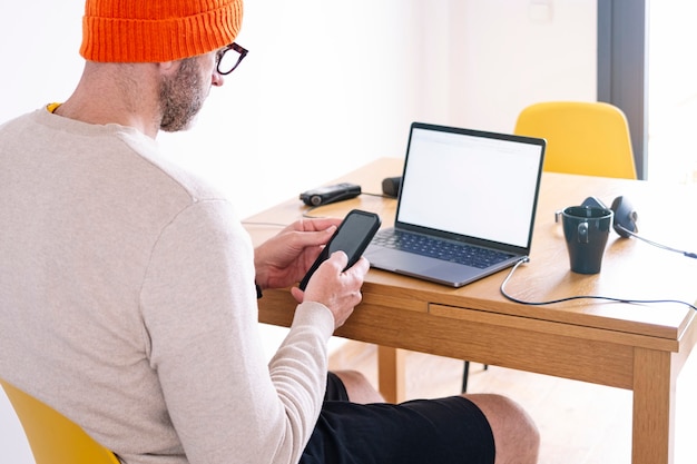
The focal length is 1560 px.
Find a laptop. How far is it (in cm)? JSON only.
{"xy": [462, 205], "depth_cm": 265.2}
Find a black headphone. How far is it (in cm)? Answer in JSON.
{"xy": [619, 215], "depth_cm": 267.0}
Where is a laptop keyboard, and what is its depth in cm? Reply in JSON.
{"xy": [440, 248], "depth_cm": 262.6}
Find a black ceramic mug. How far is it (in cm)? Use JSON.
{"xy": [586, 236], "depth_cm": 245.2}
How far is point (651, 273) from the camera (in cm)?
249.3
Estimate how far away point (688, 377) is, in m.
3.624
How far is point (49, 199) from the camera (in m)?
2.059
